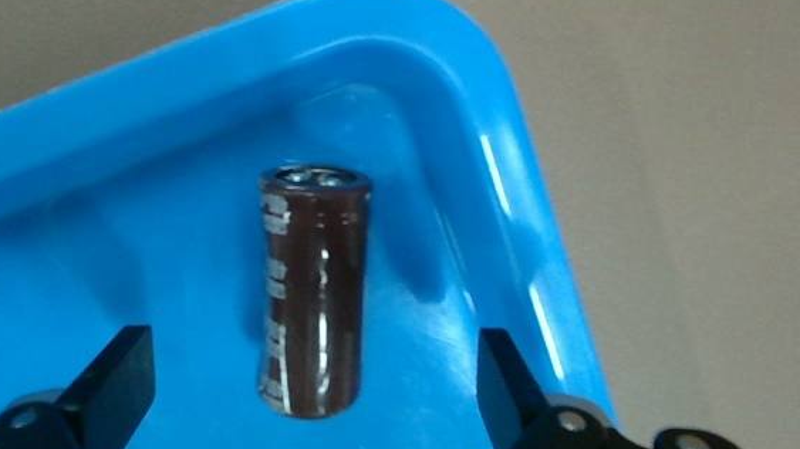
### Sanity check: how long is the brown capacitor at [314, 205] really? Tell me briefly.
Somewhere around 6.5 cm.

### need distance the blue tray at [91, 209] to the brown capacitor at [314, 205]
Tell me briefly.
Best guess: 6.7 cm.

### Before I do anything, I need to know how wide the brown capacitor at [314, 205] is. Tell me briefly.
About 2.4 cm, judging by the image.

